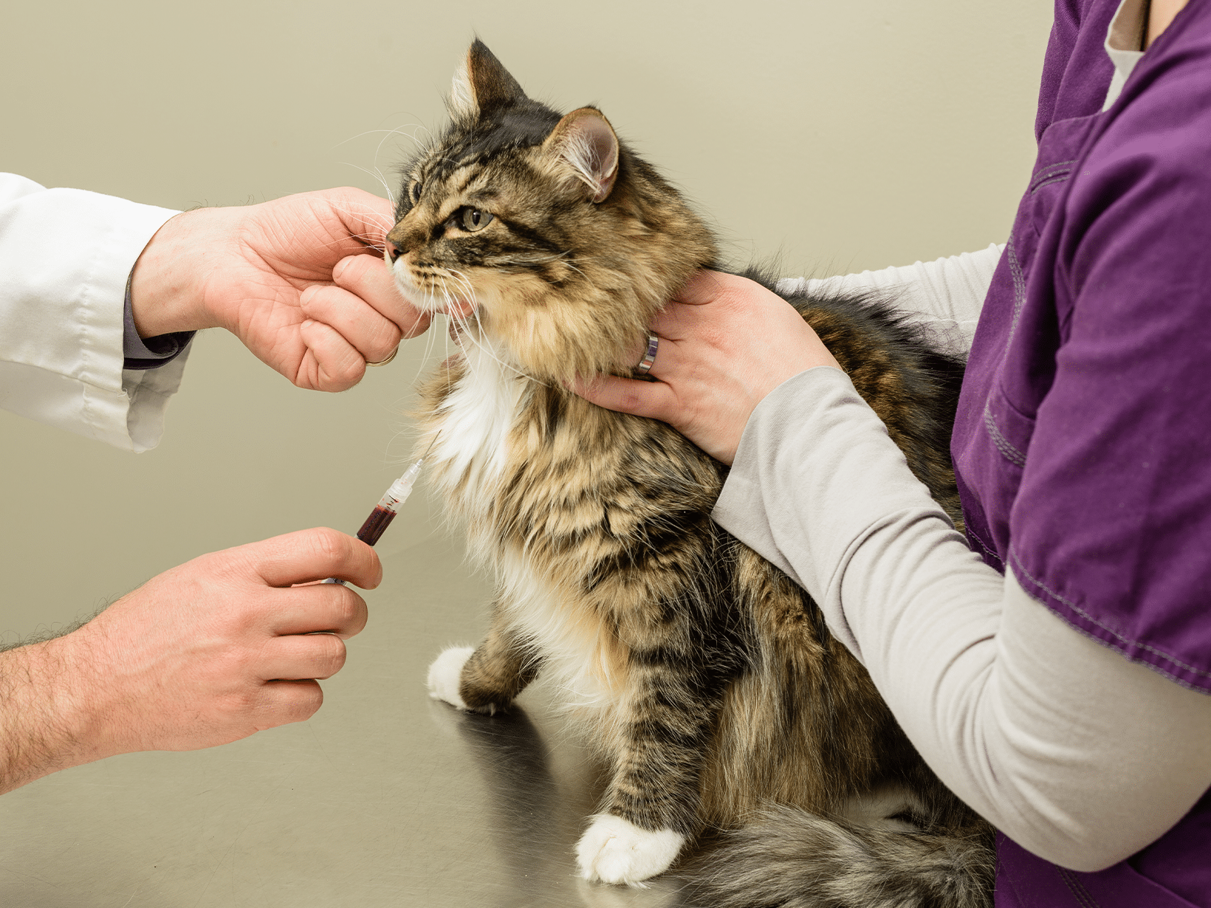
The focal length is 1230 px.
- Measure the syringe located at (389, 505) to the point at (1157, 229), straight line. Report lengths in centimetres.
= 31.9
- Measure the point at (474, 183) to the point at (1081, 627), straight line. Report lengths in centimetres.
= 31.0
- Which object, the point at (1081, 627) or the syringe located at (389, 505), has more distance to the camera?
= syringe located at (389, 505)
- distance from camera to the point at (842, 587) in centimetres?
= 41.0
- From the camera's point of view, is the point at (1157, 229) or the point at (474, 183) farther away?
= point at (474, 183)
